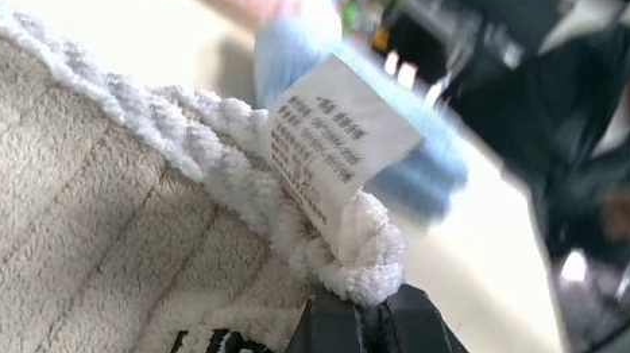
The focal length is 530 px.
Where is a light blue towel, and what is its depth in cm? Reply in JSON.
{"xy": [417, 185], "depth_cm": 35.3}
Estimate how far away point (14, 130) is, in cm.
10.2
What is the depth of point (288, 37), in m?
0.350
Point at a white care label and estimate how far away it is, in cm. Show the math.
Location: (336, 132)
Endpoints: (291, 193), (381, 100)
Span in the image = √((381 − 291)² + (193 − 100)²) = 129 px
Actual span ≈ 2.3 cm
Depth = focal length × actual span / span in the image = 530 × 2.3 / 129 = 9.4 cm
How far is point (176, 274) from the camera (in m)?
0.106
